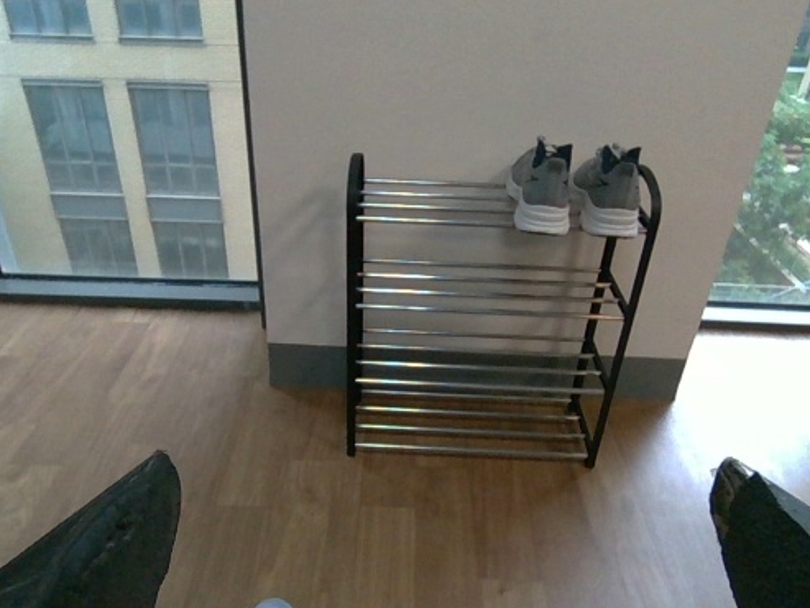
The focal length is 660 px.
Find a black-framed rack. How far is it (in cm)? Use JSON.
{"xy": [539, 406], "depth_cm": 130.4}
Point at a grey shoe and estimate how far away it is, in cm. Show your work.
Pixel: (605, 184)
Opposite edges: (605, 147), (605, 235)
Size in the image = 235 − 147 = 88 px
Physical size ≈ 12.6 cm
Depth = focal length × physical size / size in the image = 660 × 12.6 / 88 = 94.5 cm
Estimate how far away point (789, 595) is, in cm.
8.2
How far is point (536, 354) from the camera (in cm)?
122.8
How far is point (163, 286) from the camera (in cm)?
177.9
